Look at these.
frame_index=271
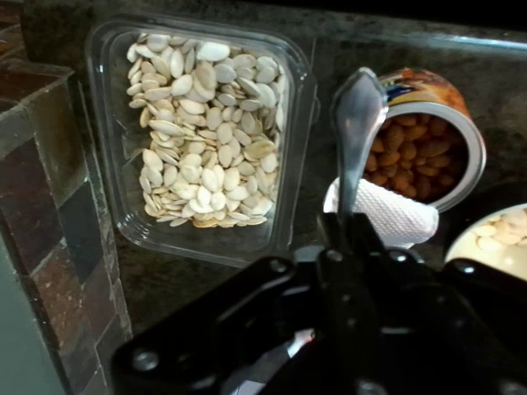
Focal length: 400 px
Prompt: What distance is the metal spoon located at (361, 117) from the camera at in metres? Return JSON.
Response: {"answer_m": 0.154}

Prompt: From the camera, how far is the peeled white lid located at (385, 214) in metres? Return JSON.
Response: {"answer_m": 0.270}

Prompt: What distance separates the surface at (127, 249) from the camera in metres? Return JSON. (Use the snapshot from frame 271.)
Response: {"answer_m": 0.446}

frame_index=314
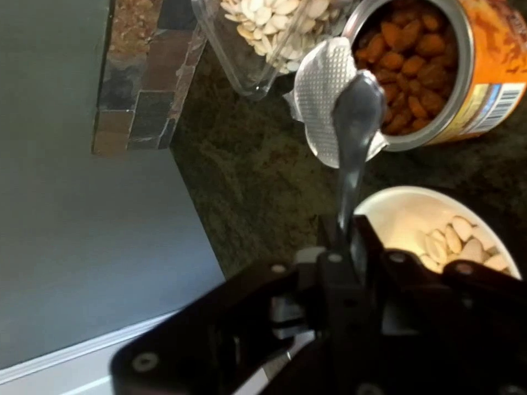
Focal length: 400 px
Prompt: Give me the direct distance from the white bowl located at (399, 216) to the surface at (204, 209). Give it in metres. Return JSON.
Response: {"answer_m": 0.366}

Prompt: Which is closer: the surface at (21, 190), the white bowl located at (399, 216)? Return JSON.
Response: {"answer": "white bowl located at (399, 216)"}

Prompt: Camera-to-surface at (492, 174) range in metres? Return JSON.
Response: {"answer_m": 0.238}

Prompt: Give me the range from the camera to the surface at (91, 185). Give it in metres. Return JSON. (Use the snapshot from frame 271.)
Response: {"answer_m": 0.379}

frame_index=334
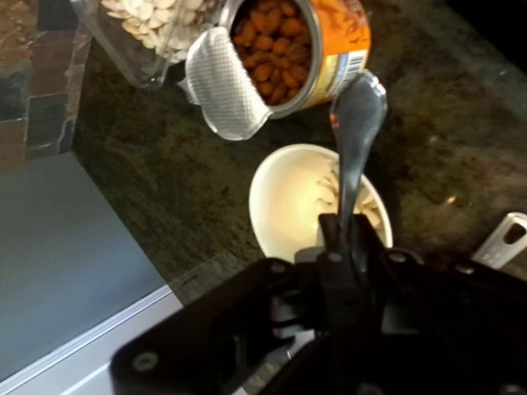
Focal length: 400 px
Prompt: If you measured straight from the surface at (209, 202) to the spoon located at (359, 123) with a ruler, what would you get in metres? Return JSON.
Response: {"answer_m": 0.311}

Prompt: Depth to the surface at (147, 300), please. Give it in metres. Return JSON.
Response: {"answer_m": 1.810}

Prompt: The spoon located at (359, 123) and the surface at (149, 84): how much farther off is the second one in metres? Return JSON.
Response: {"answer_m": 0.177}

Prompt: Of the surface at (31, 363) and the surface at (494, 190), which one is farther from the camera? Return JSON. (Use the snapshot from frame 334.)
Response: {"answer": "surface at (31, 363)"}

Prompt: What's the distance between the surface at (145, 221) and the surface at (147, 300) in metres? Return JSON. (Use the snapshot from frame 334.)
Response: {"answer_m": 1.373}

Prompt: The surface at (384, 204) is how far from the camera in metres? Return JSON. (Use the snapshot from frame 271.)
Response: {"answer_m": 0.268}

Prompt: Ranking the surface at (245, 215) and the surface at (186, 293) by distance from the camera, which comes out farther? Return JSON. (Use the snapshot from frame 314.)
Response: {"answer": "surface at (186, 293)"}

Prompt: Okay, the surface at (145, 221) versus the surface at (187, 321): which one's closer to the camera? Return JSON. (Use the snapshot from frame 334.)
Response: {"answer": "surface at (187, 321)"}

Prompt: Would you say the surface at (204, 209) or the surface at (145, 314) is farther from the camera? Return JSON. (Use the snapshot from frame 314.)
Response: {"answer": "surface at (145, 314)"}

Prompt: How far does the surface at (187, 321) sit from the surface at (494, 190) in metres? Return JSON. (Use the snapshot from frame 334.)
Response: {"answer_m": 0.230}

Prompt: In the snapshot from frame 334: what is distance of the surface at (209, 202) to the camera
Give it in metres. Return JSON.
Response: {"answer_m": 0.448}

